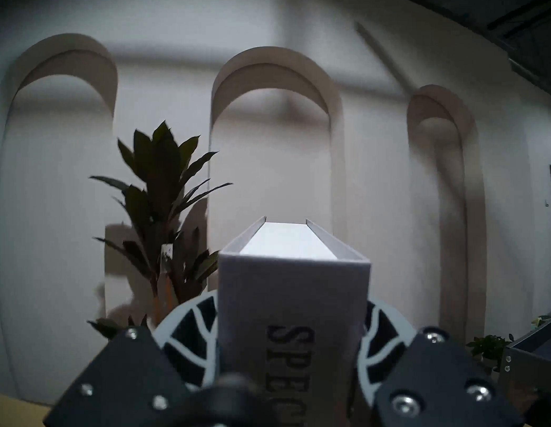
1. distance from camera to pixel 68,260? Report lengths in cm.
Approximately 128.5 cm
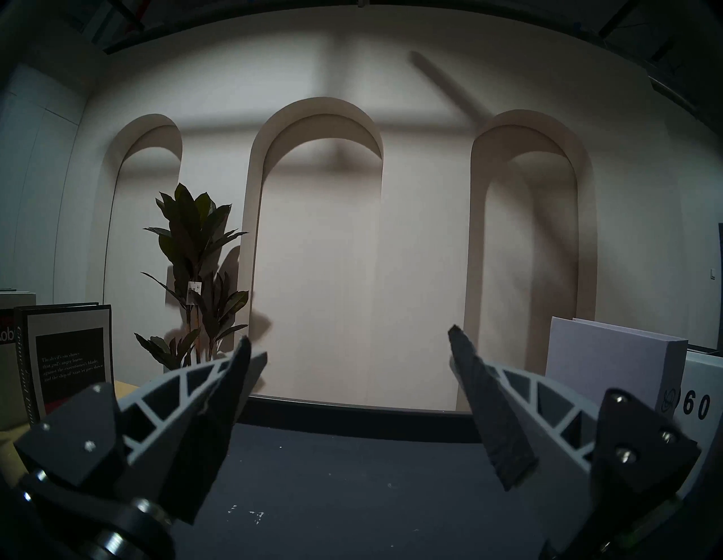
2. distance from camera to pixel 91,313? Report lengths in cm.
Approximately 38.1 cm
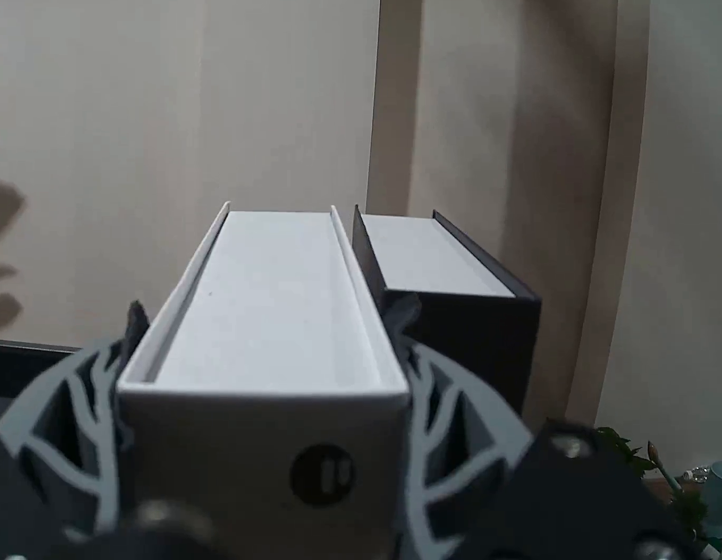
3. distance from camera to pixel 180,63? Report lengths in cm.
Approximately 147.6 cm
